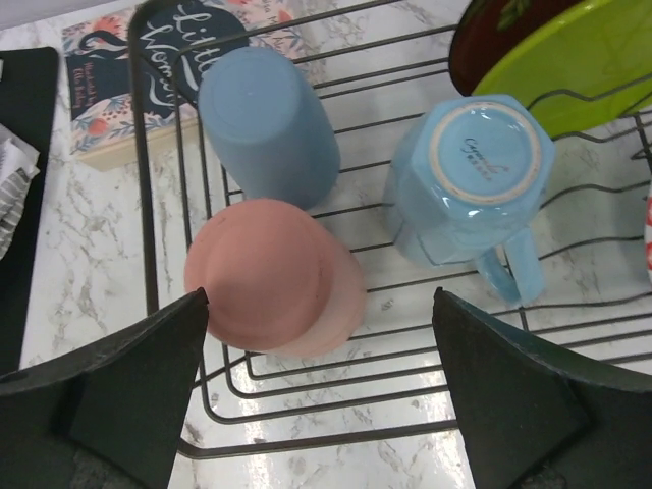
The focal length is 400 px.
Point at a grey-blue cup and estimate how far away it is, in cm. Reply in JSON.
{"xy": [267, 122], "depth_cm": 19.2}
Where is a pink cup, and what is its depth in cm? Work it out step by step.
Position in the image: (270, 275)
Endpoints: (264, 353), (289, 202)
Size in the image = √((289 − 264)² + (353 − 202)²) = 153 px
Actual size ≈ 6.0 cm
Depth = focal length × actual size / size in the image = 400 × 6.0 / 153 = 15.7 cm
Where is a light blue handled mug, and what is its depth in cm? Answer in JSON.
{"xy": [479, 173], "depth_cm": 17.3}
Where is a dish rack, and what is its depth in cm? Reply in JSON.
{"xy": [145, 204], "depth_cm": 20.7}
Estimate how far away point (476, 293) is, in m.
0.290
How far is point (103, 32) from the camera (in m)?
0.336
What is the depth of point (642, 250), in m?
0.283
